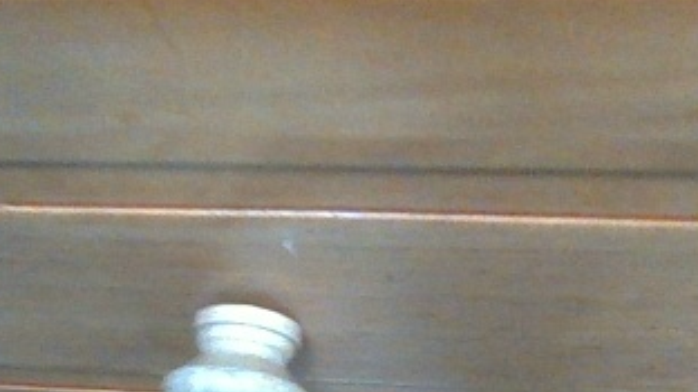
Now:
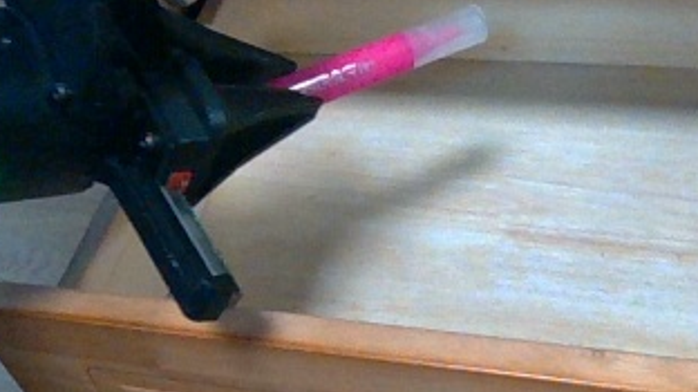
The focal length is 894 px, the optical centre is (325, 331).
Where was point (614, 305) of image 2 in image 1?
hidden
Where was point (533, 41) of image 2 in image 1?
out of view
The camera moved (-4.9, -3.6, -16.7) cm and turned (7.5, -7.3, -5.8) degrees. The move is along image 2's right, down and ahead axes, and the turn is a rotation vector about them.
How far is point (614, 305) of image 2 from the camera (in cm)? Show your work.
Match in image 1: hidden, so can't triangulate
Depth by eye ≈ 39.0 cm
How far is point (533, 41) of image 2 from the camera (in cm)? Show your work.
Match in image 1: out of view, so can't triangulate
Depth by eye ≈ 47.3 cm
